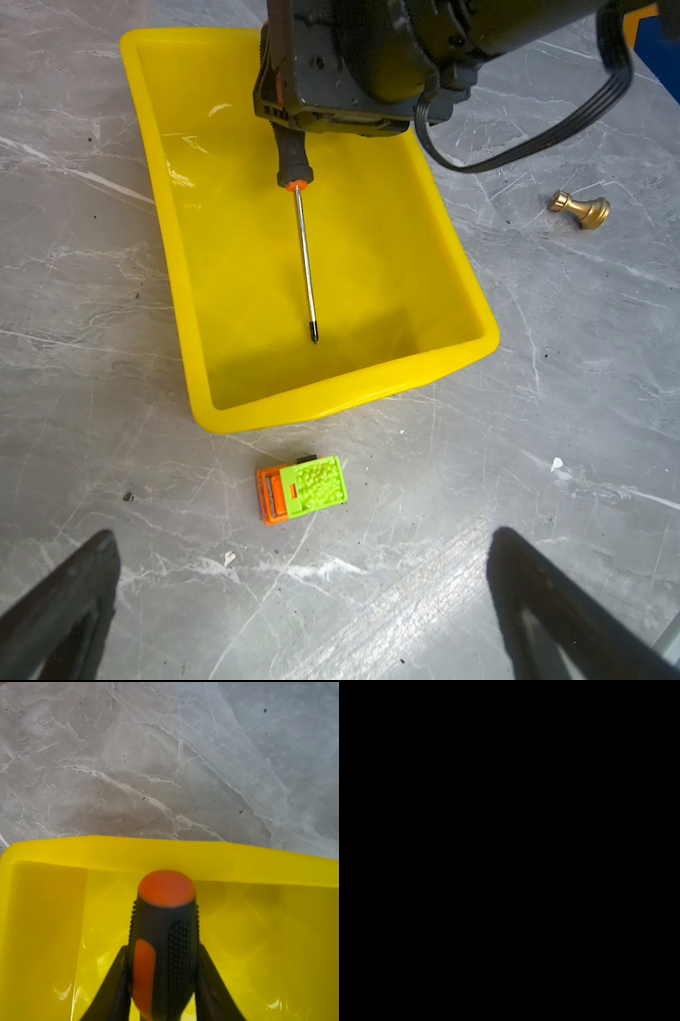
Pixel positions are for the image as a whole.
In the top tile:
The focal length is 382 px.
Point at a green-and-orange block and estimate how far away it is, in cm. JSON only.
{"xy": [303, 489], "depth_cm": 22.0}
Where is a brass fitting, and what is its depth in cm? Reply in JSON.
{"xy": [579, 207], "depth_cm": 36.8}
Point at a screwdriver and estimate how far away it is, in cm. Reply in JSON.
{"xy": [303, 253], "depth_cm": 26.9}
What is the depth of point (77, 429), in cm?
23.0
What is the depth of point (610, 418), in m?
0.317
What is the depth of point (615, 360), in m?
0.338
